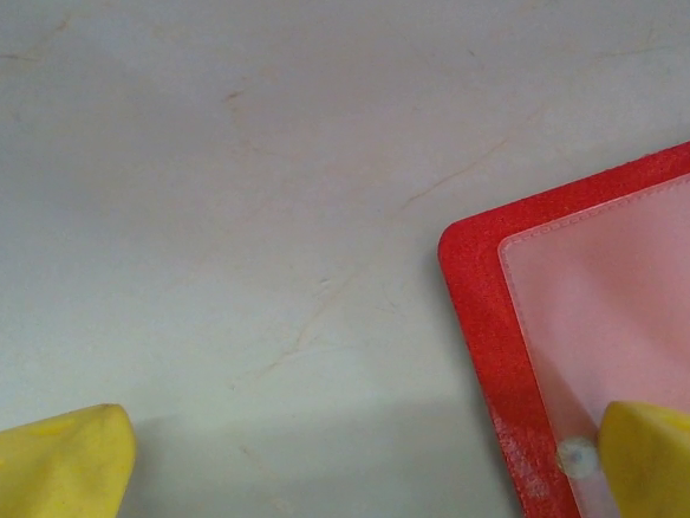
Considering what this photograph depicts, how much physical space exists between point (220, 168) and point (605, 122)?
3.29 inches

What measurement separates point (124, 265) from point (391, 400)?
6.7cm

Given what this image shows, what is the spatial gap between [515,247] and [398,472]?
55 mm

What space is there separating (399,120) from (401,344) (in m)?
0.049

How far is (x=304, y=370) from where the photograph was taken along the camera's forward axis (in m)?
0.103

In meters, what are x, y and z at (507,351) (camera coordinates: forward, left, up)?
(0.096, -0.034, -0.019)

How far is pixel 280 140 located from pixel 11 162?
63 millimetres

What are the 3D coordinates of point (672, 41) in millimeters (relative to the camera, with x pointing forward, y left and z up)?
(94, -69, 45)

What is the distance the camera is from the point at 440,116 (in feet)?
0.324

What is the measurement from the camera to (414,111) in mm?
99

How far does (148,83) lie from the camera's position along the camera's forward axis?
10.4cm

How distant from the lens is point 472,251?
0.095 m

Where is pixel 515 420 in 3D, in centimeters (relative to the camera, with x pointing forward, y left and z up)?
(9.6, -3.6, -3.4)

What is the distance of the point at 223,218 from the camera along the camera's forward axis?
0.340 ft

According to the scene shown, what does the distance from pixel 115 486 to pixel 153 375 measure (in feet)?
0.077

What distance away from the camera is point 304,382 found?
10.3cm

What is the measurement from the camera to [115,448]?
9.1 centimetres

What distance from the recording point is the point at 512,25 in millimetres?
97
